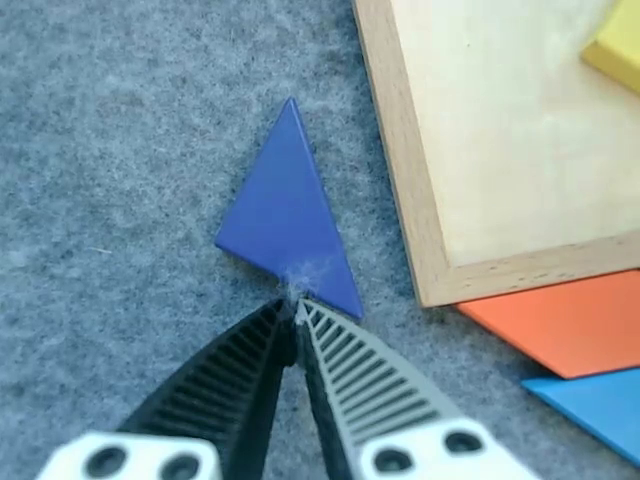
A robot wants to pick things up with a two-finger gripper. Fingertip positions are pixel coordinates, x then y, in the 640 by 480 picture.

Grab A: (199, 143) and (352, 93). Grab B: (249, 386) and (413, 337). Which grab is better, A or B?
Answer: A

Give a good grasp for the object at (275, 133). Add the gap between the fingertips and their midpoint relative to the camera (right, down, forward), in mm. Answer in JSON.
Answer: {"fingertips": [[184, 251], [369, 191]], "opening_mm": 55, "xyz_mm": [-12, -5, 127]}

